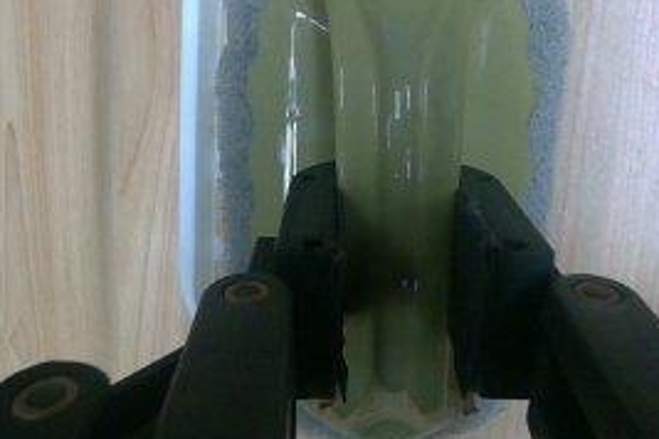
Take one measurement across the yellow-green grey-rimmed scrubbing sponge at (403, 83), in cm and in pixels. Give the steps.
Physical span ≈ 8.2 cm
Opposite edges: (218, 83), (561, 83)
Apparent span = 561 − 218 = 343 px
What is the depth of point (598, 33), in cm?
16.9
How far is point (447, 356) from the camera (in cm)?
9.7
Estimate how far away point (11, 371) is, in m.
0.26
